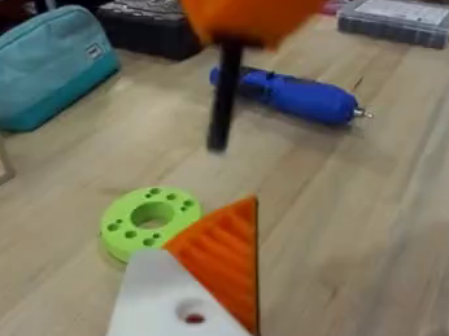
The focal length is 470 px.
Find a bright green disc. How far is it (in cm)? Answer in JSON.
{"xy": [152, 212], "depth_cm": 43.4}
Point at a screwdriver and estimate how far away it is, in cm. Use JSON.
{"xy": [314, 101], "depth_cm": 55.7}
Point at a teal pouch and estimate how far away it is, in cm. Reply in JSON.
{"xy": [31, 72], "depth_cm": 57.1}
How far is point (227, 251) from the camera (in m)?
0.166
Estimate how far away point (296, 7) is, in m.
0.081
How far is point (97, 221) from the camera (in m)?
0.441
